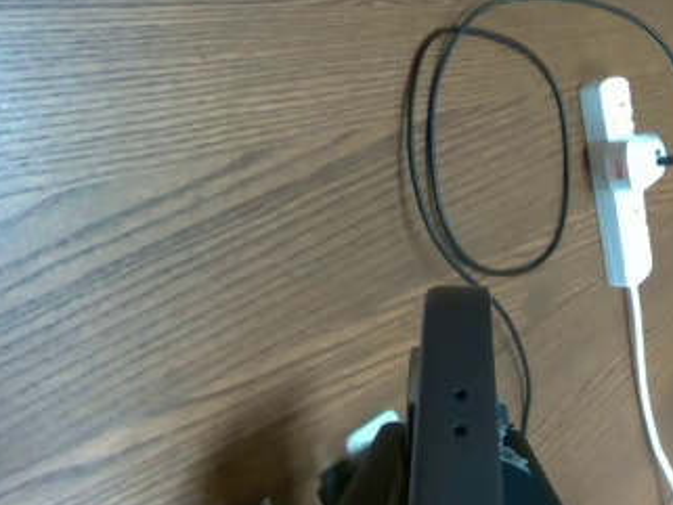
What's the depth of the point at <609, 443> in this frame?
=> Depth: 26.5 inches.
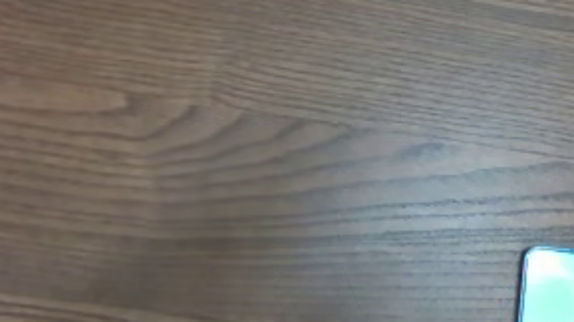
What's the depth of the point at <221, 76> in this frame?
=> Depth: 15.9 inches.
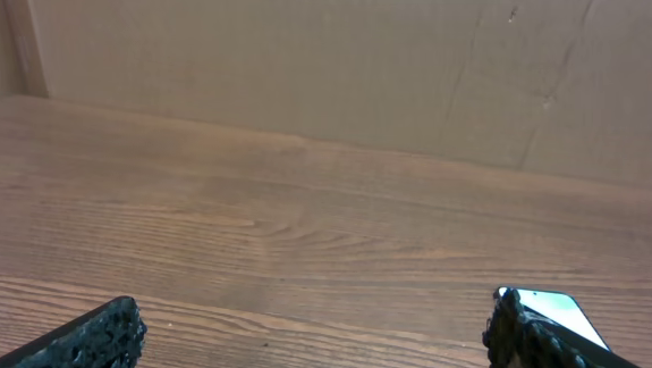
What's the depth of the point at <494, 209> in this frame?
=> Depth: 19.7 inches.
